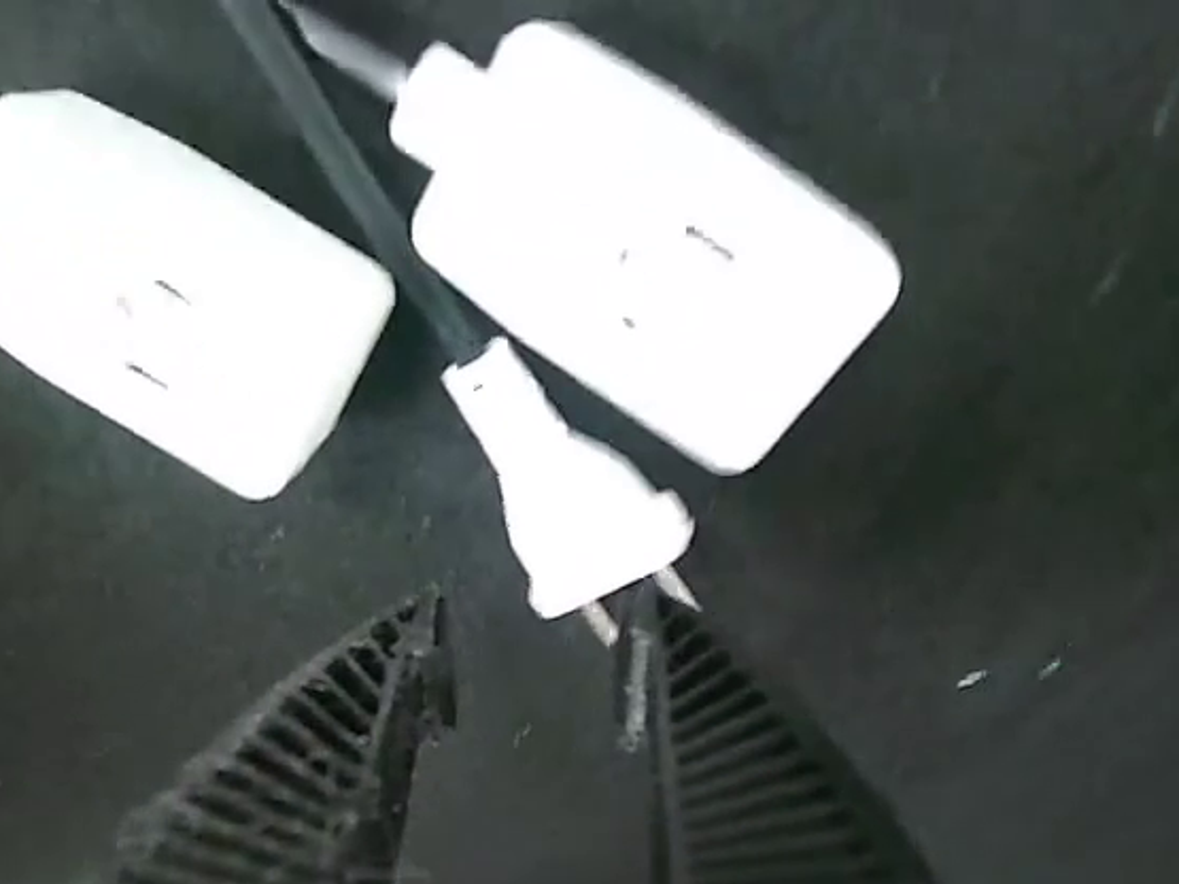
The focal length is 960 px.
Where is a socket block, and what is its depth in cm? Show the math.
Position in the image: (147, 287)
Opposite edges: (57, 385), (196, 152)
Size in pixels = √((196 - 57)² + (385 - 152)²) = 271 px
Real size ≈ 3.3 cm
Depth = focal length × real size / size in pixels = 960 × 3.3 / 271 = 11.7 cm
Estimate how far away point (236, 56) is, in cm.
11.5
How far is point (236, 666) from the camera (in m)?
0.165
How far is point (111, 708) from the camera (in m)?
0.171
